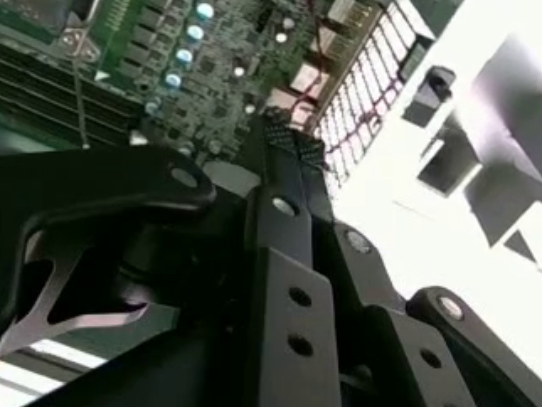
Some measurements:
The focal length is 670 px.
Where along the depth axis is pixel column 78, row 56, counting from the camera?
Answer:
34.8 centimetres
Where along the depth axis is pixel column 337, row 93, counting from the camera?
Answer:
32.4 centimetres
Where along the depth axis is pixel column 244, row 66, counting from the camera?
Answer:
35.2 centimetres
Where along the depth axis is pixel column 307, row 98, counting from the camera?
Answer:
33.3 centimetres
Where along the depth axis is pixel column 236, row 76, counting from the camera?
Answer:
35.6 centimetres
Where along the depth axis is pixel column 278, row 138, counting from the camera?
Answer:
15.6 centimetres
